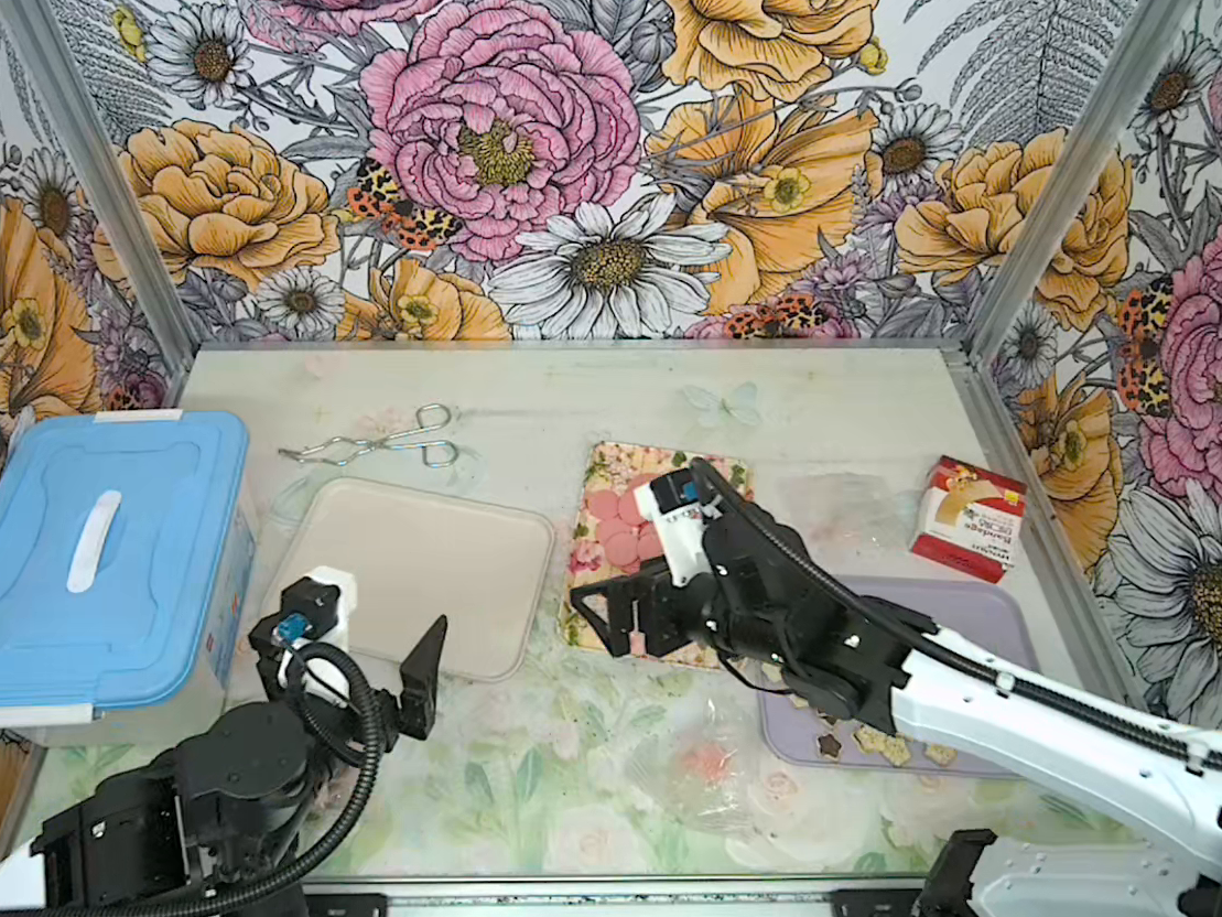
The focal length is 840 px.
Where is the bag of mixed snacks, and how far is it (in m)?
(698, 774), 0.810 m
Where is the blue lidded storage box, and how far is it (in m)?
(104, 591), 0.788 m
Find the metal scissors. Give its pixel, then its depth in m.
(430, 420), 1.156 m
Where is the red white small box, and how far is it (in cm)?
(971, 517), 100.2 cm
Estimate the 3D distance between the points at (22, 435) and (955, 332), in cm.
125.2
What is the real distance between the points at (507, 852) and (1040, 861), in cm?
45.5
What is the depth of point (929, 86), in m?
0.978
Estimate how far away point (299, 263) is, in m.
1.180
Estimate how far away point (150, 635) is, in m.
0.754
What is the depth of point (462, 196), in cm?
109.4
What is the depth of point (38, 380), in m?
0.932
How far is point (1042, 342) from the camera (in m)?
1.137
